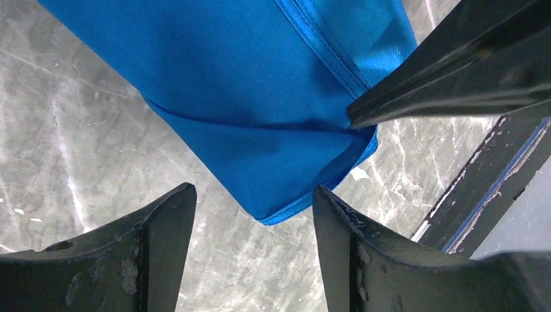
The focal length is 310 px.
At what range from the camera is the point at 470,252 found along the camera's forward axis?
1.218 ft

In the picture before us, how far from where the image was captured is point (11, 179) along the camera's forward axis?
5.80 inches

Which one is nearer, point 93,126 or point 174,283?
point 174,283

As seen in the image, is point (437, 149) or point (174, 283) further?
point (437, 149)

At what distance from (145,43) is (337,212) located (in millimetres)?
113

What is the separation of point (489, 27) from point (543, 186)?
37.6 cm

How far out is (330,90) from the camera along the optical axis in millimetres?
187

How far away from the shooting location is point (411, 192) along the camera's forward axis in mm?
285

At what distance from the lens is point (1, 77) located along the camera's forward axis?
130 mm

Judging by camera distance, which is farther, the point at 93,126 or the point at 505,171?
the point at 505,171

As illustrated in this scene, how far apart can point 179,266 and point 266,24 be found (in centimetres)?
12.4

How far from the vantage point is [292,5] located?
16.4 cm

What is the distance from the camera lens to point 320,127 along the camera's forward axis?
19.0 centimetres

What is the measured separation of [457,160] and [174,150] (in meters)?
0.26

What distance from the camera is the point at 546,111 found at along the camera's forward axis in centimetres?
14.2

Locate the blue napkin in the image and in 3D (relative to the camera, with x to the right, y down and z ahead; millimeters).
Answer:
(250, 64), at (-14, -49, 165)

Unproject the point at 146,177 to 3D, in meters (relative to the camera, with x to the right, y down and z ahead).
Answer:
(-0.074, 0.012, 0.176)

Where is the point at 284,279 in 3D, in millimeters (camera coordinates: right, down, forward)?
(7, 103, 260)
